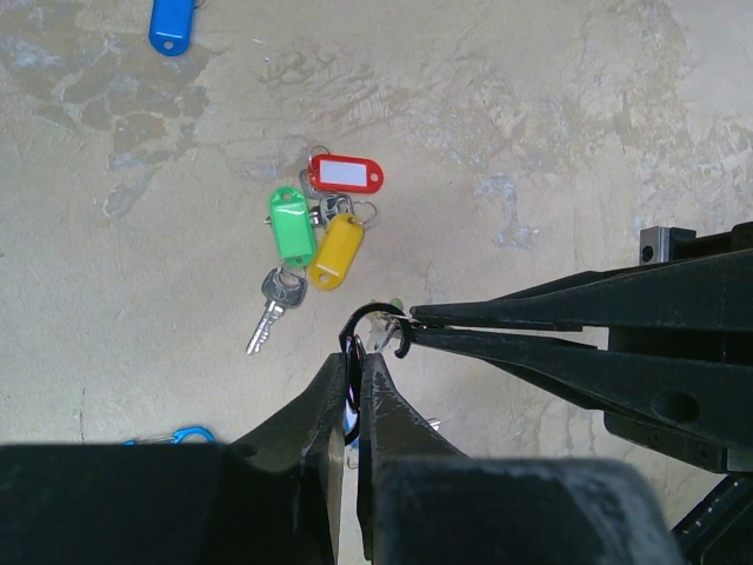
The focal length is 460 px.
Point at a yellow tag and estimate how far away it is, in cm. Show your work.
Position in the image: (327, 270)
Edges: (319, 287), (353, 215)
Size in the image = sqrt((353 - 319)^2 + (287 - 215)^2) = 80 px
Physical size: about 4.9 cm
Distance from the camera = focal length * physical size / size in the image = 460 * 4.9 / 80 = 28.2 cm
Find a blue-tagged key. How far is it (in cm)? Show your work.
Position in the image: (171, 24)
Edges: (150, 28), (191, 28)
Size in the image = 191 - 150 = 41 px
Physical size: about 2.2 cm
Distance from the camera = focal length * physical size / size in the image = 460 * 2.2 / 41 = 24.7 cm
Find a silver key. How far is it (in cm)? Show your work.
Position in the image: (284, 288)
Edges: (253, 353), (291, 274)
Size in the image = sqrt((291 - 253)^2 + (353 - 274)^2) = 88 px
Physical size: about 5.1 cm
Distance from the camera = focal length * physical size / size in the image = 460 * 5.1 / 88 = 26.7 cm
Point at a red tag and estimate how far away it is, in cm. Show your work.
Position in the image: (333, 173)
Edges: (308, 169), (383, 180)
Size in the image = sqrt((383 - 308)^2 + (180 - 169)^2) = 76 px
Physical size: about 4.8 cm
Distance from the camera = focal length * physical size / size in the image = 460 * 4.8 / 76 = 29.1 cm
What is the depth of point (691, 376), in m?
0.108
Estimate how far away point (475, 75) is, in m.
0.326
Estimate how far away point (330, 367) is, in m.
0.128
